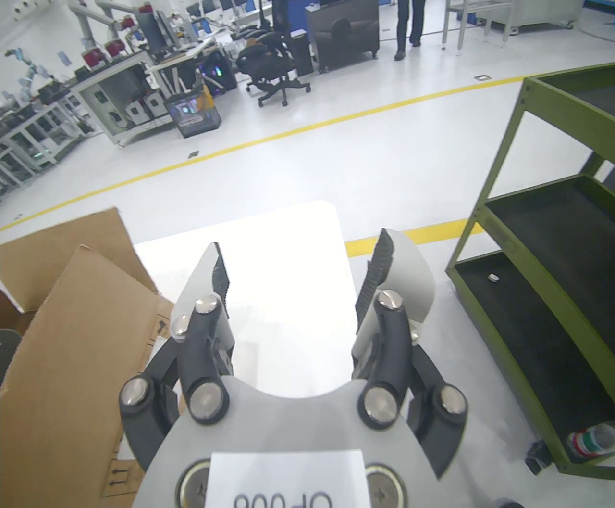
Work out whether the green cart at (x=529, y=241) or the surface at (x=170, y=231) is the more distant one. the surface at (x=170, y=231)
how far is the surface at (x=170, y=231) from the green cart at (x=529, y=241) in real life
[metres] around 1.90m
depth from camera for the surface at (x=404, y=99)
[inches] around 80in
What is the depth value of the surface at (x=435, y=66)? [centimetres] around 234cm
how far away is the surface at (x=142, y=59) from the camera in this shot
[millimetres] around 2433mm
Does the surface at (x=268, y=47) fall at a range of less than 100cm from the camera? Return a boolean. false
